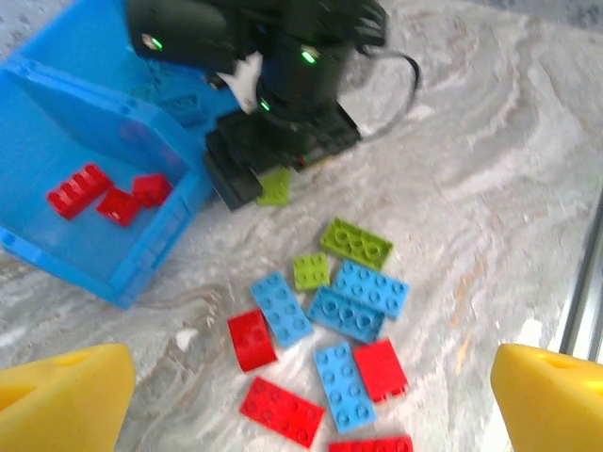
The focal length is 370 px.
- Work out how far the gripper fingertips are from the blue brick @ (352, 410). Tell me briefly.
- 9.0 inches, roughly.
- Sideways adjustment for the red neighbour @ (270, 405)? Answer in a sentence.
- I'd say 1.2 inches left.
- End effector frame, image vertical: up or down toward the red neighbour @ (270, 405)? Tell me briefly.
- Down, in its own frame.
- Along the approach axis only, how far from the fingertips to the red neighbour @ (270, 405)? Tell me briefly.
- Something like 5.4 inches.
